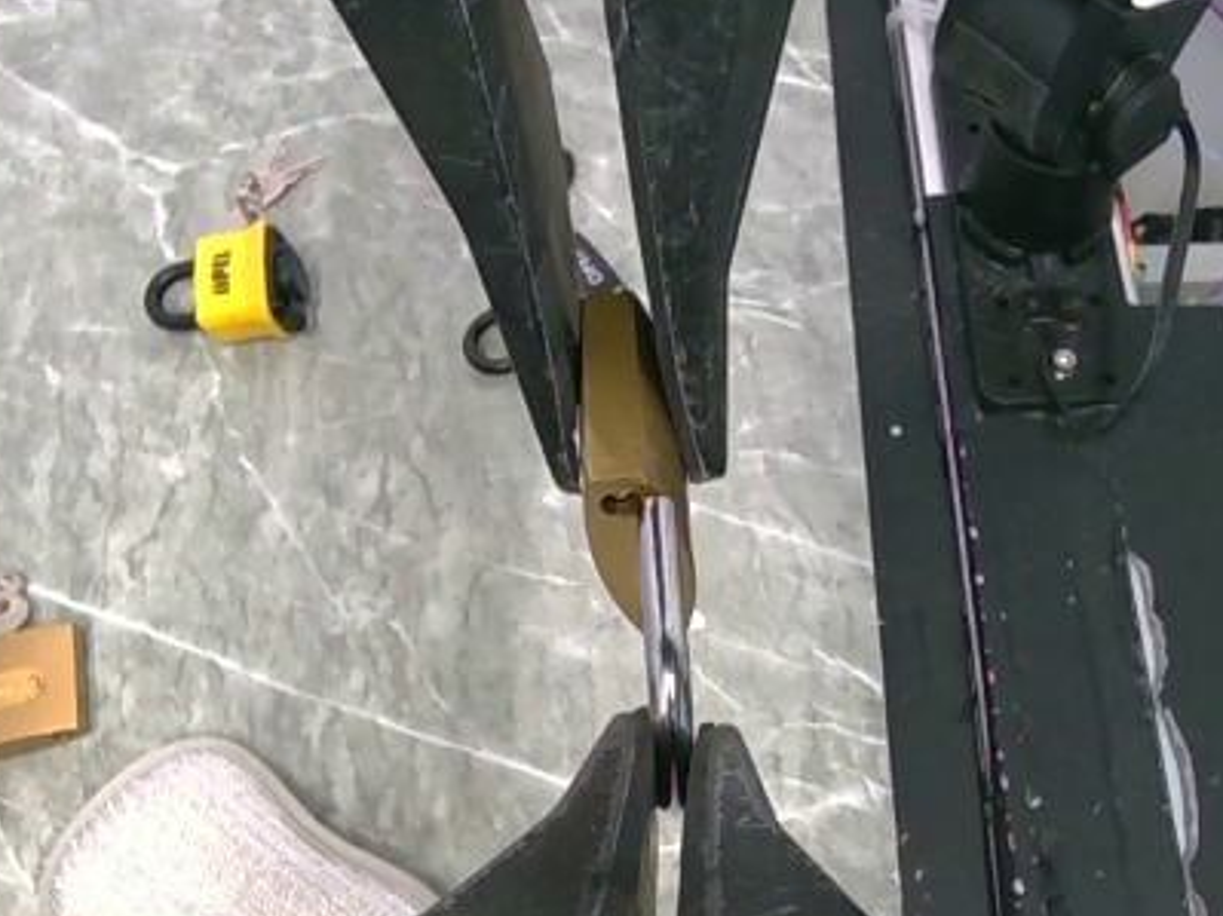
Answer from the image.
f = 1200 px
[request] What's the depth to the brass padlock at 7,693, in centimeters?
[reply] Estimated at 45.2 cm.
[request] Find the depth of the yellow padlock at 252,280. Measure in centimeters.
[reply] It's 50.8 cm away.
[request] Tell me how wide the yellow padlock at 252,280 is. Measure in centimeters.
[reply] About 4.6 cm across.
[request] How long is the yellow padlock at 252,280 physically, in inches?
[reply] Roughly 2.9 in.
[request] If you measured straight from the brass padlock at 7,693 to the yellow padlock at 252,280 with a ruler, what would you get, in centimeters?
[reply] About 19.4 cm.
